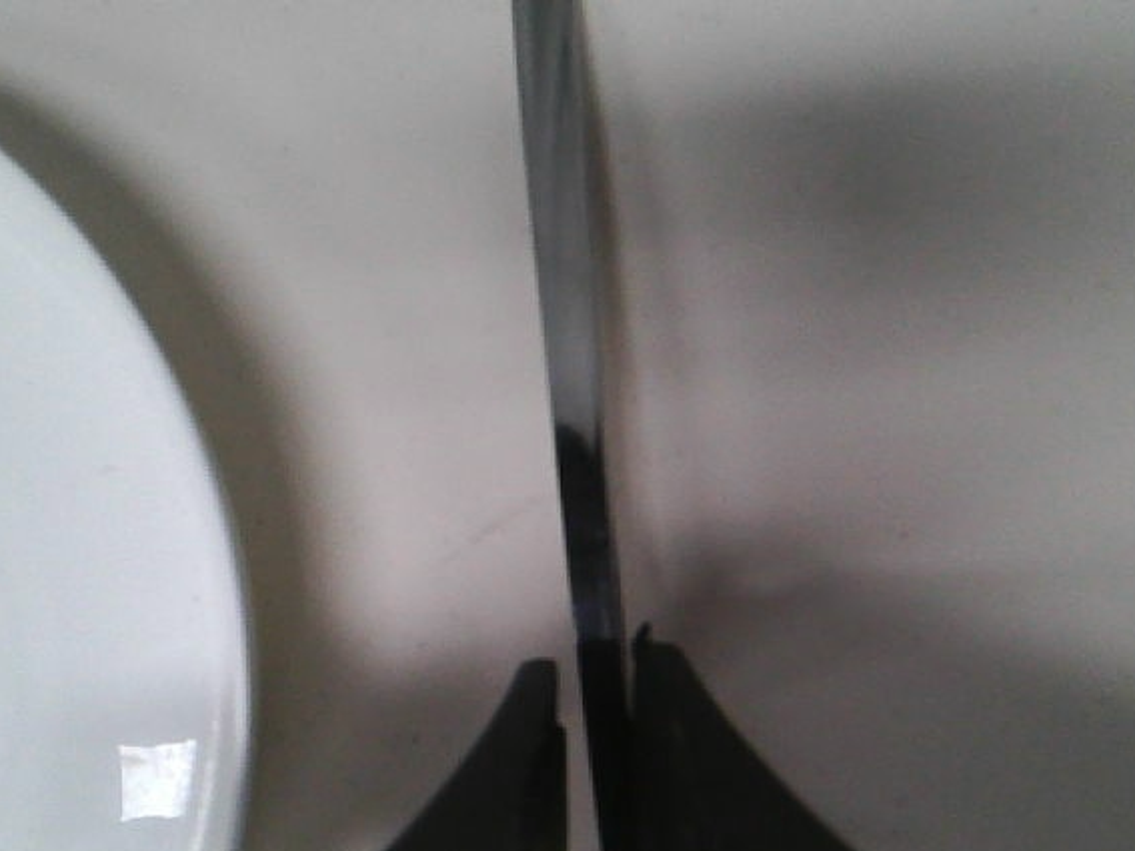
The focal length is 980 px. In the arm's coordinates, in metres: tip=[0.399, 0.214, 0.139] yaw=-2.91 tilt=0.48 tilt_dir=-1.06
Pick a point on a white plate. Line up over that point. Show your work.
White plate: at (97, 635)
Going straight down, the gripper lands at: (618, 713)
Offset right in the picture ≈ -0.072 m
Offset up in the picture ≈ 0.011 m
Picture right, in the arm's axes = (cos(yaw), sin(yaw)) = (cos(-2.91), sin(-2.91)) = (-0.973, -0.230)
Picture up, in the arm's axes = (-sin(yaw), cos(yaw)) = (0.230, -0.973)
Move = offset right × picture right + offset up × picture up = -0.072 × (-0.973, -0.230) + 0.011 × (0.230, -0.973) = (0.073, 0.006) m
Goal = tip + move = (0.399, 0.214) + (0.073, 0.006) = (0.472, 0.220) m
Length of the move = √(0.073² + 0.006²) = 0.073 m
Lined up to begin with (within 0.02 m)? 0.073 ≥ 0.02, so no
